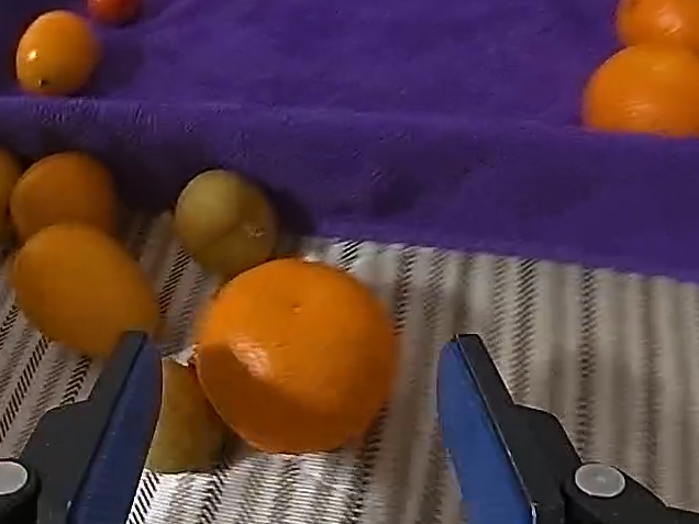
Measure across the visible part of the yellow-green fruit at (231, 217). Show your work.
Actual size ~ 2.5 cm
Opposite edges: (181, 243), (268, 200)
Apparent size = sqrt((268 - 181)**2 + (243 - 200)**2) = 97 px
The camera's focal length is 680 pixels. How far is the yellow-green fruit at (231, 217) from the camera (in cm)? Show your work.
Distance = focal length * actual size / apparent size = 680 * 2.5 / 97 = 17.5 cm
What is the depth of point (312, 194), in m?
0.18
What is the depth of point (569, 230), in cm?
15.7
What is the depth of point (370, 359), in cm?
13.0
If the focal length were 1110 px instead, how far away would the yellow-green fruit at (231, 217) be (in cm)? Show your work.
Distance = focal length * actual size / apparent size = 1110 * 2.5 / 97 = 28.6 cm
